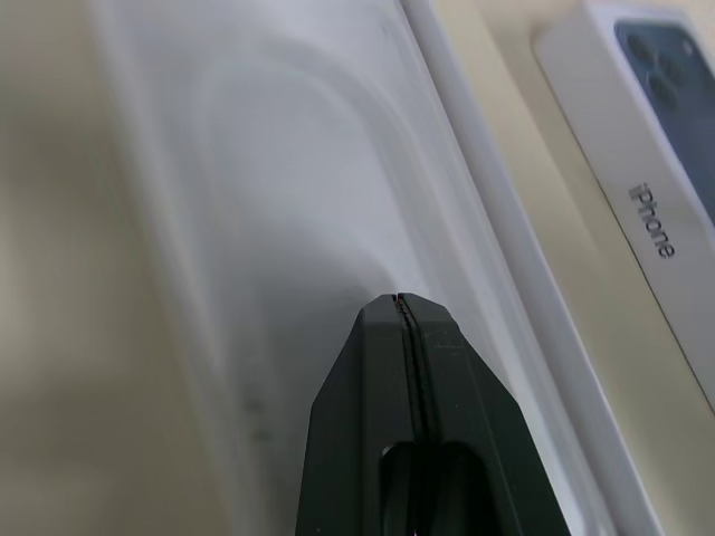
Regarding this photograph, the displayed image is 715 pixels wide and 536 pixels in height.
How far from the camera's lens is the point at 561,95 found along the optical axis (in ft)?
0.58

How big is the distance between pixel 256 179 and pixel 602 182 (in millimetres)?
141

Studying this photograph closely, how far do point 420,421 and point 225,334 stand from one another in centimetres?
4.0

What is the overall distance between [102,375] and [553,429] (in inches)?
4.07

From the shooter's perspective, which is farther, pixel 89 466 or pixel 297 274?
pixel 297 274

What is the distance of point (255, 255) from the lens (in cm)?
9.2

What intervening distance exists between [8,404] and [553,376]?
0.393ft

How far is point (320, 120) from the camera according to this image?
11.5 centimetres

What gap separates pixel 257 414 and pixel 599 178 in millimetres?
160

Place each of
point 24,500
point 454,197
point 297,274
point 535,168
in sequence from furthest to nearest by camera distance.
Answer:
1. point 535,168
2. point 454,197
3. point 297,274
4. point 24,500

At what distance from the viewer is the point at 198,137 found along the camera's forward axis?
0.10 m

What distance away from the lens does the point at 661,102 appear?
16.6cm

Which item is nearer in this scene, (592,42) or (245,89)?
(245,89)

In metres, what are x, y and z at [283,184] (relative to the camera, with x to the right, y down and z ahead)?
(-0.017, -0.020, 0.103)

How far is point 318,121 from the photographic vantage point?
0.375 ft

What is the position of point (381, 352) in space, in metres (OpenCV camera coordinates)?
(0.004, 0.013, 0.070)

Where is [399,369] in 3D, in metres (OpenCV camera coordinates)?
(0.006, 0.015, 0.067)

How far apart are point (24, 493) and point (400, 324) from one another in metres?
0.07

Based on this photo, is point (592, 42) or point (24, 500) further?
point (592, 42)

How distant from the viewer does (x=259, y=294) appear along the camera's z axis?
89mm

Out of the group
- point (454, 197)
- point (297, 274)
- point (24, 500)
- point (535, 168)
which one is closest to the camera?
point (24, 500)

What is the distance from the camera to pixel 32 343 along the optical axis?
3.02 inches

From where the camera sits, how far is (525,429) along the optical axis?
6.2cm
